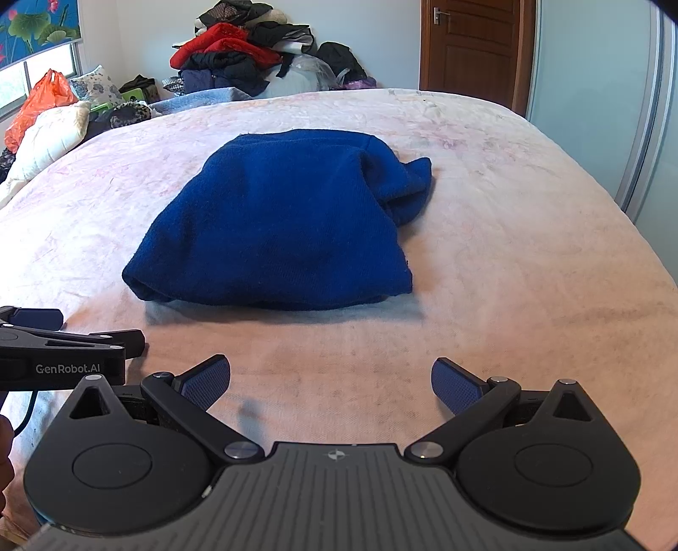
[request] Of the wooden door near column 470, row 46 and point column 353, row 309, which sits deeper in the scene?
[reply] The wooden door near column 470, row 46.
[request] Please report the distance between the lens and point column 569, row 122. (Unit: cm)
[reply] 75.9 centimetres.
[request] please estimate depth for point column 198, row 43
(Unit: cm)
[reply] 135.1 centimetres.
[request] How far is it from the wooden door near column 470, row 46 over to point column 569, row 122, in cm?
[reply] 152.3 centimetres.
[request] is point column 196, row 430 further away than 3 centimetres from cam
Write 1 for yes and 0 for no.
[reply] 1
